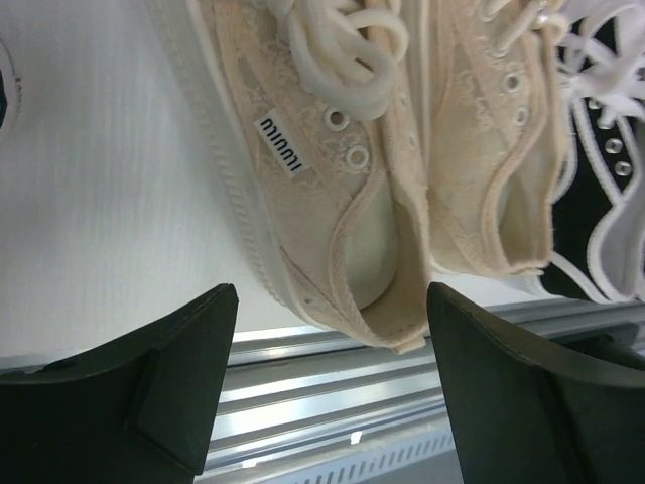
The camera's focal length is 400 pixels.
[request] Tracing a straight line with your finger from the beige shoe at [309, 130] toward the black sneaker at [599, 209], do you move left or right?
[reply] right
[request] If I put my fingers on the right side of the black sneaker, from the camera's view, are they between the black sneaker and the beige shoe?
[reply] no
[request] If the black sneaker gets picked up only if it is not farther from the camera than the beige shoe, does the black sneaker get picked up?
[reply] no
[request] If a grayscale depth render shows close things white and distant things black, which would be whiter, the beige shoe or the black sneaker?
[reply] the beige shoe
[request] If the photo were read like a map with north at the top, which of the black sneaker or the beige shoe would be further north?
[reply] the beige shoe
